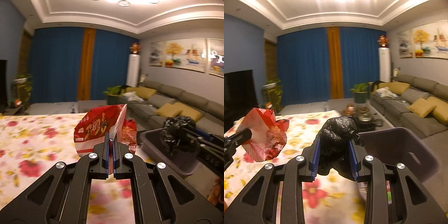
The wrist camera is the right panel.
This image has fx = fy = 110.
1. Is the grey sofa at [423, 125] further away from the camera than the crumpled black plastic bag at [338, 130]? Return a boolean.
true
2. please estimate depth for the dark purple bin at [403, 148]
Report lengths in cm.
around 31.8 cm
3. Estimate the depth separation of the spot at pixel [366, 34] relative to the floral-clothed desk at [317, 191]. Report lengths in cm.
around 244.3 cm
